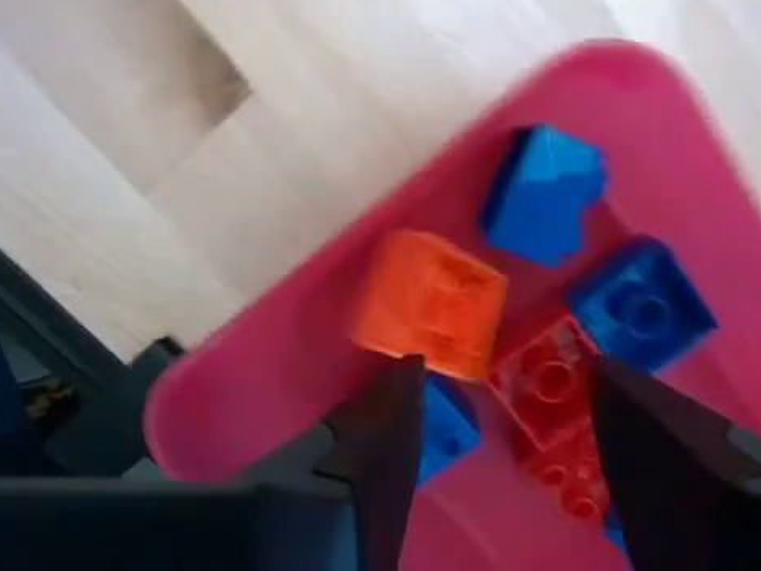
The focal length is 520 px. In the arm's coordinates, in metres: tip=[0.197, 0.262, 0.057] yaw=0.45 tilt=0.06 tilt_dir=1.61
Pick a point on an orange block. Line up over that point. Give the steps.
Orange block: pixel (429, 305)
Spot straight below the gripper: (486, 285)
Offset right in the picture ~ -0.017 m
Offset up in the picture ~ 0.007 m (as if seen from straight overhead; perspective puts the point's pixel below the landing spot)
Picture right, in the arm's axes = (cos(yaw), sin(yaw)) = (cos(0.45), sin(0.45)) = (0.900, 0.435)
Picture up, in the arm's axes = (-sin(yaw), cos(yaw)) = (-0.435, 0.900)
Move = offset right * picture right + offset up * picture up = -0.017 * (0.900, 0.435) + 0.007 * (-0.435, 0.900) = (-0.018, -0.001) m
Target = tip + move = (0.197, 0.262) + (-0.018, -0.001) = (0.179, 0.261) m
Distance to move = sqrt((-0.018)**2 + (-0.001)**2) = 0.018 m
Lined up already (within 0.02 m)? 0.018 < 0.02, so yes
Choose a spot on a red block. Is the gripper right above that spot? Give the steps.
Red block: pixel (548, 386)
Spot straight below the gripper: (486, 285)
Offset right in the picture ~ 0.019 m
Offset up in the picture ~ -0.028 m
Picture right, in the arm's axes = (cos(yaw), sin(yaw)) = (cos(0.45), sin(0.45)) = (0.900, 0.435)
Picture up, in the arm's axes = (-sin(yaw), cos(yaw)) = (-0.435, 0.900)
Move = offset right * picture right + offset up * picture up = 0.019 * (0.900, 0.435) + (-0.028) * (-0.435, 0.900) = (0.029, -0.017) m
Target = tip + move = (0.197, 0.262) + (0.029, -0.017) = (0.226, 0.245) m
Distance to move = sqrt(0.029**2 + (-0.017)**2) = 0.034 m
Lined up (within 0.02 m)? 0.034 >= 0.02, so no
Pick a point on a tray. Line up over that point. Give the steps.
Tray: pixel (747, 266)
Spot straight below the gripper: (486, 285)
Offset right in the picture ~ 0.086 m
Offset up in the picture ~ 0.005 m
Picture right, in the arm's axes = (cos(yaw), sin(yaw)) = (cos(0.45), sin(0.45)) = (0.900, 0.435)
Picture up, in the arm's axes = (-sin(yaw), cos(yaw)) = (-0.435, 0.900)
Move = offset right * picture right + offset up * picture up = 0.086 * (0.900, 0.435) + 0.005 * (-0.435, 0.900) = (0.075, 0.042) m
Target = tip + move = (0.197, 0.262) + (0.075, 0.042) = (0.272, 0.304) m
Distance to move = sqrt(0.075**2 + 0.042**2) = 0.086 m
Lined up already (within 0.02 m)? 0.086 >= 0.02, so no
